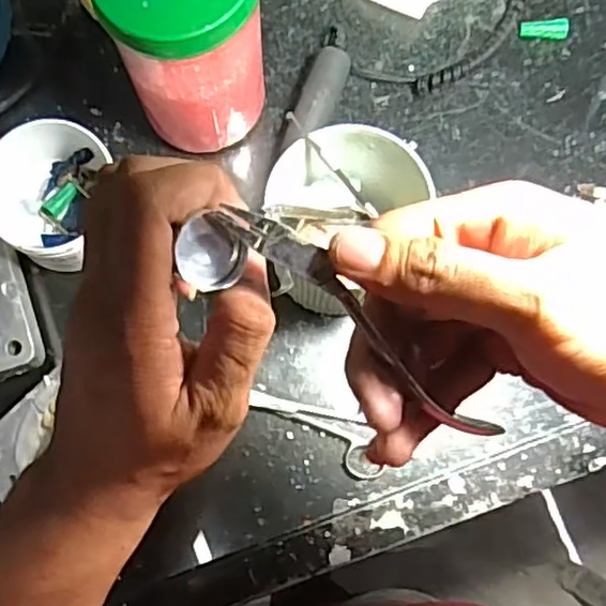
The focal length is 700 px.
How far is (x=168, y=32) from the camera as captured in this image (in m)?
0.385

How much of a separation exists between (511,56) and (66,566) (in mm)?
480

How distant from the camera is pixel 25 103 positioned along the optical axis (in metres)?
0.538

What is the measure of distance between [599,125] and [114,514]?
459 mm

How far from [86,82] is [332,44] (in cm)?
19.0

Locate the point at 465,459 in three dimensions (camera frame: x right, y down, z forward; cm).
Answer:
(11.2, 11.1, 49.6)

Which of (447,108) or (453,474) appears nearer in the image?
(453,474)

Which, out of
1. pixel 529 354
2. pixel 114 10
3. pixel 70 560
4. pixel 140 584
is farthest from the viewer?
pixel 140 584

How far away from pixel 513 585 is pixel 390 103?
97.9 centimetres

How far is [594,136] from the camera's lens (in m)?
0.547

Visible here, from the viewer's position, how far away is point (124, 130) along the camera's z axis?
54.0 cm

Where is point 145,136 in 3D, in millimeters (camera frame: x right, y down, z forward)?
(-122, -126, 538)

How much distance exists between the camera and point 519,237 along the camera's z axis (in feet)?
0.729

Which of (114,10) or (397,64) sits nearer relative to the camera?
(114,10)

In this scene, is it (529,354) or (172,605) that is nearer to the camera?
(529,354)

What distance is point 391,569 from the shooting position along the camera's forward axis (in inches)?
46.52

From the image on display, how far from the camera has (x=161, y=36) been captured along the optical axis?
0.384 m

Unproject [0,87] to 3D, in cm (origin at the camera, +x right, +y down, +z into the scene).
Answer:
(-23.8, -16.8, 54.4)

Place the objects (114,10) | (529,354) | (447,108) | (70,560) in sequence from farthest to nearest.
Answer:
(447,108) → (114,10) → (70,560) → (529,354)

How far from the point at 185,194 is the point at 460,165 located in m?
0.357

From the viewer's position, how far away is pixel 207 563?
475 millimetres

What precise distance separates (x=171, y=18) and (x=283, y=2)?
0.202 metres

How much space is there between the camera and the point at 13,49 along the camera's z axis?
548 millimetres
